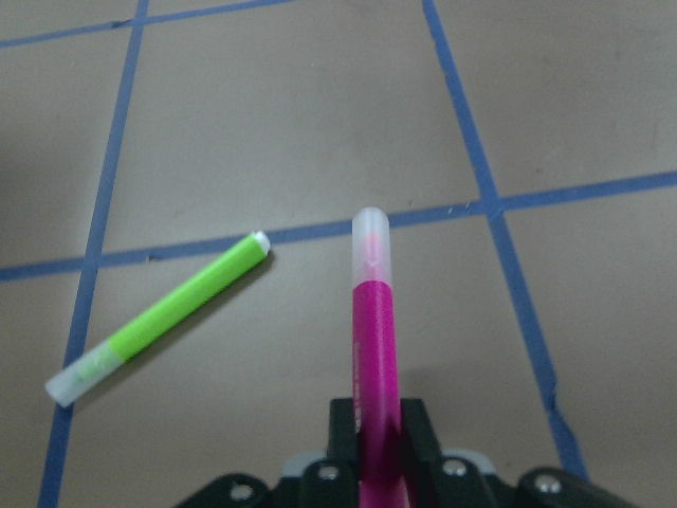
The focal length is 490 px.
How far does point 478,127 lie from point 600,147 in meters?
0.073

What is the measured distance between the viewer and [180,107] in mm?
362

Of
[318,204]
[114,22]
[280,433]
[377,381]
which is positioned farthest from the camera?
[114,22]

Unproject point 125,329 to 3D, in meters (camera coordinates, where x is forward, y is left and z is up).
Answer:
(0.255, 0.111, -0.039)

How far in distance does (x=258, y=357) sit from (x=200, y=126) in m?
0.181

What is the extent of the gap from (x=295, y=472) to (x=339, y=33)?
34.8 centimetres

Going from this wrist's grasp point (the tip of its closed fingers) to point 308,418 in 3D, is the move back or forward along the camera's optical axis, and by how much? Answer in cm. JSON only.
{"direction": "forward", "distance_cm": 7.6}

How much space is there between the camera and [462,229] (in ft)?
0.920

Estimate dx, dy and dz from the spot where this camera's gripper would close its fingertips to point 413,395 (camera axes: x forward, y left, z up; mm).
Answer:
(76, -23, -10)

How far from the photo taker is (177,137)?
0.345 meters

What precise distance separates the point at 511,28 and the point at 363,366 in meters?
0.311

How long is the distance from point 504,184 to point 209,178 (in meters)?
0.185

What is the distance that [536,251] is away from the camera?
268mm

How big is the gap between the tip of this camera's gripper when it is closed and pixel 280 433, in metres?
0.089

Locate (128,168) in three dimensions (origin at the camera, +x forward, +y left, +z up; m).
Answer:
(0.335, 0.144, 0.058)

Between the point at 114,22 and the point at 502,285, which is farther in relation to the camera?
the point at 114,22

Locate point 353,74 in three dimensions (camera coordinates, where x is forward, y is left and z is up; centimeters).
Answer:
(35.8, -1.0, 13.0)

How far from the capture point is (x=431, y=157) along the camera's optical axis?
310 mm

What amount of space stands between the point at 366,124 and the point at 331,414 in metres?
0.228

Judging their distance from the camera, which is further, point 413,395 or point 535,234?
point 535,234

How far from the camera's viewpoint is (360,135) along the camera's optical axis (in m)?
0.326

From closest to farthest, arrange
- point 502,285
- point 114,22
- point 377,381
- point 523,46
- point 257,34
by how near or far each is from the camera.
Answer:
point 377,381
point 502,285
point 523,46
point 257,34
point 114,22

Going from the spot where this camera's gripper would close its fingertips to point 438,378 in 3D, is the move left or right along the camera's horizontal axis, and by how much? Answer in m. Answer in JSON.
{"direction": "right", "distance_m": 0.036}

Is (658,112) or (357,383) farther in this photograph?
(658,112)

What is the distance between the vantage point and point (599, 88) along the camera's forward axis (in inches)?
12.75

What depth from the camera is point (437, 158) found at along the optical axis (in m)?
0.309

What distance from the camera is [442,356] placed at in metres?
0.244
